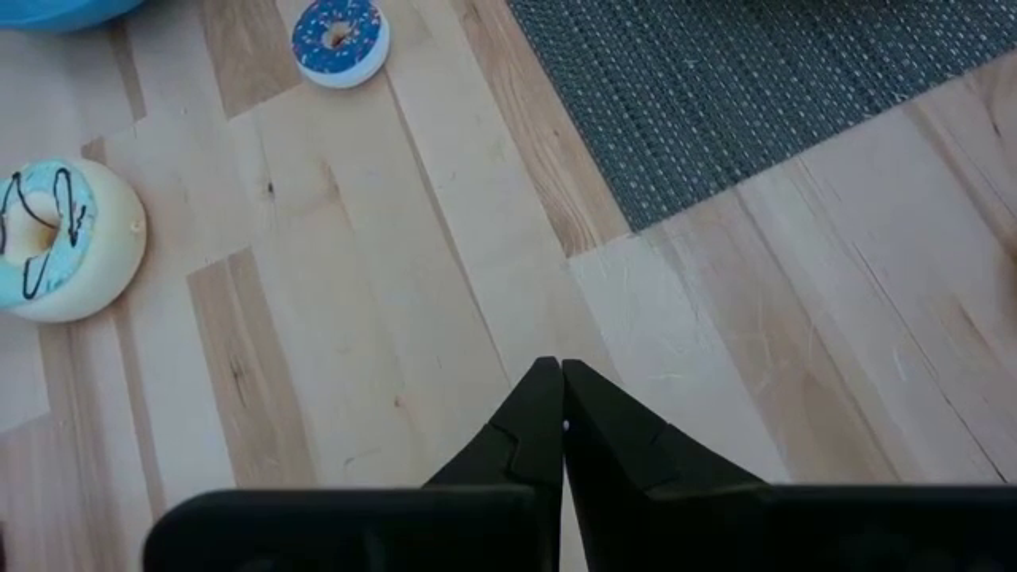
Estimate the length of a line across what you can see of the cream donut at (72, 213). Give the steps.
Real span ≈ 7.6 cm
Edge pixels: (73, 161), (73, 318)
Span in pixels = 318 - 161 = 157 px
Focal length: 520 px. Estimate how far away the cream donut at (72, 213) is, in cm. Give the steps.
Distance = focal length × real span / span in pixels = 520 × 7.6 / 157 = 25.2 cm
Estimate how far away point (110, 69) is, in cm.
29.5
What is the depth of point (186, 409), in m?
0.24
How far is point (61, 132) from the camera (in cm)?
29.2
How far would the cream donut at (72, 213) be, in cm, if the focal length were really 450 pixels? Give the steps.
Distance = focal length × real span / span in pixels = 450 × 7.6 / 157 = 21.8 cm
